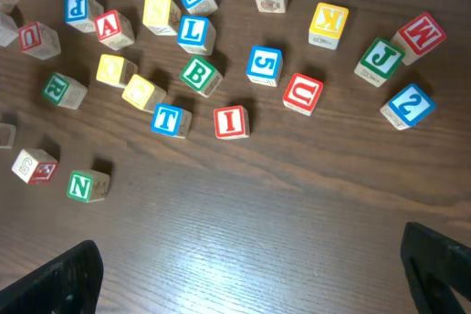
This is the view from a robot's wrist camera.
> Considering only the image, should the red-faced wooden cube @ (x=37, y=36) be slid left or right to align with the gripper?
Right.
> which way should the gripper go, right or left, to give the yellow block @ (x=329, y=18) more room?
Left.
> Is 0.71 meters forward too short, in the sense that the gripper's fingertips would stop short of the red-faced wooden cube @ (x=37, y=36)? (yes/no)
No.
